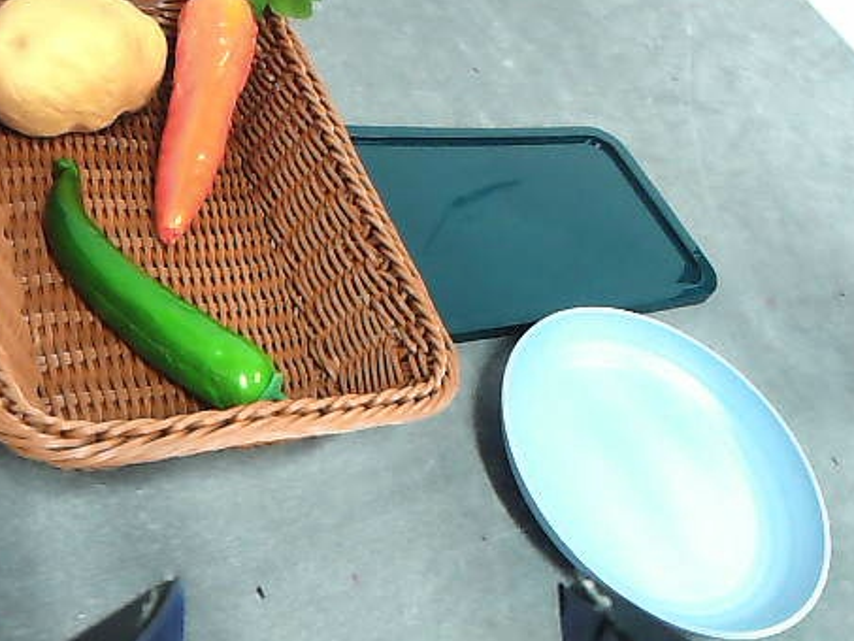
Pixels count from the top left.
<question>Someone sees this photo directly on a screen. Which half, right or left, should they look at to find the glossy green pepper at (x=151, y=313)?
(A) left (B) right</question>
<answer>(A)</answer>
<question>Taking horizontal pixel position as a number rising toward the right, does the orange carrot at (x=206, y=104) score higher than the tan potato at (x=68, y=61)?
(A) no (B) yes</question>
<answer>(B)</answer>
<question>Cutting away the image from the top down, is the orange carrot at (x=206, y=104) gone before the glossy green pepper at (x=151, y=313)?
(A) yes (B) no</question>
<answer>(A)</answer>
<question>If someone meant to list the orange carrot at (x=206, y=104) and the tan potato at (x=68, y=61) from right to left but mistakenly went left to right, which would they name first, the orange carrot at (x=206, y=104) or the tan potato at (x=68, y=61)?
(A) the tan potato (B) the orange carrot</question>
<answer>(A)</answer>
